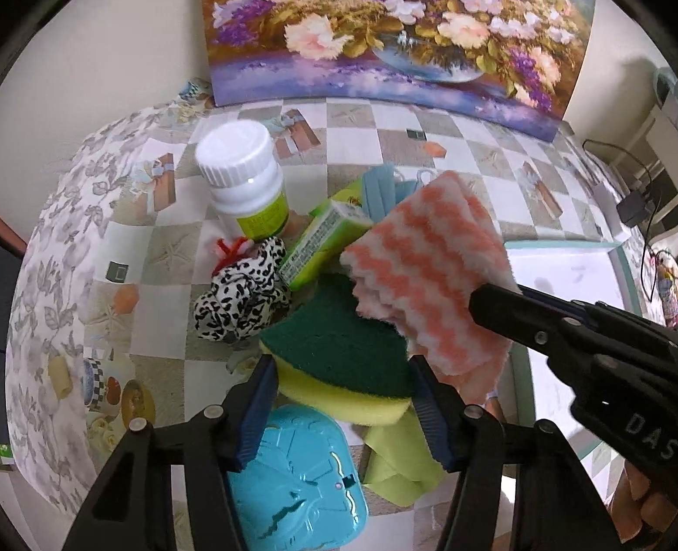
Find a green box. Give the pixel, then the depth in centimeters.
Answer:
(323,244), 16.4 centimeters

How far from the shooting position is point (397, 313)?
13.3 cm

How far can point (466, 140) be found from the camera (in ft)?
1.003

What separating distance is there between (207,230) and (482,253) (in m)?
0.234

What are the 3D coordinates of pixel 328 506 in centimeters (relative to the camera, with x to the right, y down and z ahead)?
(-0.5, 10.4, 8.7)

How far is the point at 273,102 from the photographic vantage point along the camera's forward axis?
0.323 meters

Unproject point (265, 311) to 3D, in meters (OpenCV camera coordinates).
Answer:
(-0.050, 0.024, 0.174)

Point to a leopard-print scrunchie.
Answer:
(244, 297)

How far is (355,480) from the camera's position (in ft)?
0.322

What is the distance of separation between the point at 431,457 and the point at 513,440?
0.416ft

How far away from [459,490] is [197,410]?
20.2 centimetres

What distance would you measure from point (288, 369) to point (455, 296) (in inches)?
3.26

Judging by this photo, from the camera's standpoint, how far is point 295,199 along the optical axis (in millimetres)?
253

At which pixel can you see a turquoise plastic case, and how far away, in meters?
[298,480], 0.091 meters

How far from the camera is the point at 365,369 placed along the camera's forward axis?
11.0 centimetres

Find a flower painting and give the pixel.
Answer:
[384, 48]

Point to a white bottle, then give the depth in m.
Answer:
(245,180), 0.155 m

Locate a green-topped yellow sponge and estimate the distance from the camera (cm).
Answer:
(332, 341), 12.1 cm

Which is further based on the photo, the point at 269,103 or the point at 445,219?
the point at 269,103

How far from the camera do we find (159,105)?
340 millimetres

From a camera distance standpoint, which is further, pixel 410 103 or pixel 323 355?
pixel 410 103

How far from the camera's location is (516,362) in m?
0.188
